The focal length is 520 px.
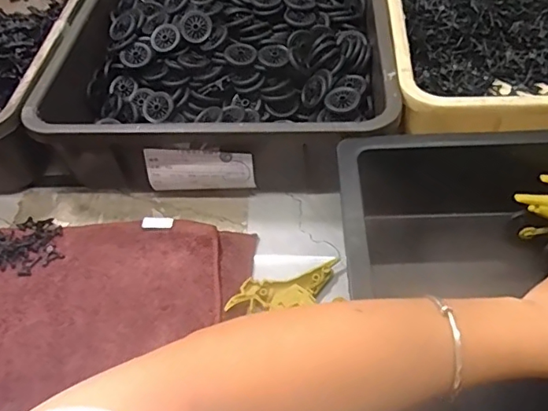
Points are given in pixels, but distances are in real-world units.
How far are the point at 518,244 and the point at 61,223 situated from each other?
43.4 centimetres

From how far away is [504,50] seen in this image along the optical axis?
1.945 ft

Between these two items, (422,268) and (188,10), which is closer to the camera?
(422,268)

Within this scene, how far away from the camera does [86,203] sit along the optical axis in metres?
0.54

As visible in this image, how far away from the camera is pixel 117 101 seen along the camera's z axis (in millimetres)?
599

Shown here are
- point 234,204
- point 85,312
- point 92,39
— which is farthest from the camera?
point 92,39

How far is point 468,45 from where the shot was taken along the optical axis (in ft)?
1.99

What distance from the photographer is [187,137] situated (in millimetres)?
469

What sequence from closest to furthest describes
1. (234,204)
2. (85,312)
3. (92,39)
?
(85,312) < (234,204) < (92,39)

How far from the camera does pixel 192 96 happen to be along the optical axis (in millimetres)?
580

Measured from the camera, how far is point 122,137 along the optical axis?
0.48 meters

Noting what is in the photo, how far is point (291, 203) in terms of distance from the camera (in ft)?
1.72

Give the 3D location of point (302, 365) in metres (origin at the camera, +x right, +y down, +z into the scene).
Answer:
(0.013, 0.072, 0.239)

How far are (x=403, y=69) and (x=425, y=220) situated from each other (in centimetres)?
14.5

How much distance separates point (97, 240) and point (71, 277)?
0.140 feet

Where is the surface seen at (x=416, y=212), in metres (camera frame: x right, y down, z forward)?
(0.134, 0.006, 0.489)

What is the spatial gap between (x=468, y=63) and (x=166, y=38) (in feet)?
1.18

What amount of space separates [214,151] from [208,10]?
216 millimetres

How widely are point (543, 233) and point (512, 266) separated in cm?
3.8

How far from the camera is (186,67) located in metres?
0.59

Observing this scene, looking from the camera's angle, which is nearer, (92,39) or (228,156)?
(228,156)

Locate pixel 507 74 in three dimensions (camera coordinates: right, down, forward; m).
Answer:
(0.271, -0.153, 0.592)

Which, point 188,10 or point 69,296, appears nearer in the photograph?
point 69,296
